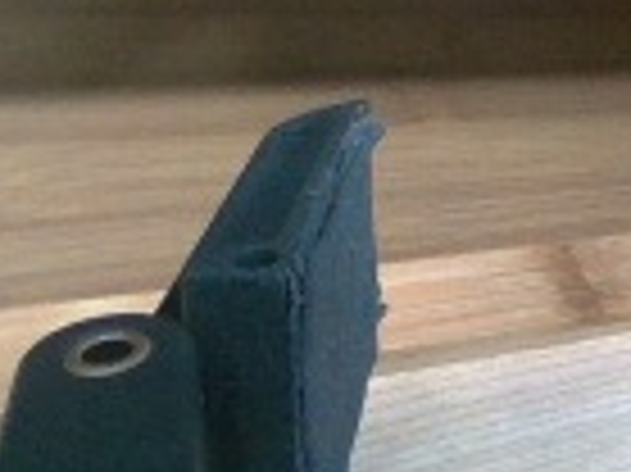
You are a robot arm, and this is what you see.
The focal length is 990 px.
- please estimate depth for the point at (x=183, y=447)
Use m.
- 0.066 meters
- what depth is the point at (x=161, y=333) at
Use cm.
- 7.7 centimeters
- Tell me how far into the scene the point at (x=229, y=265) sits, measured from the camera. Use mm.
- 79 millimeters
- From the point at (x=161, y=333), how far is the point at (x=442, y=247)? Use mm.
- 147 millimeters
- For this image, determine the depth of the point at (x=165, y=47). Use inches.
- 9.6 inches
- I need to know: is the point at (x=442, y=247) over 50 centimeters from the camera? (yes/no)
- no
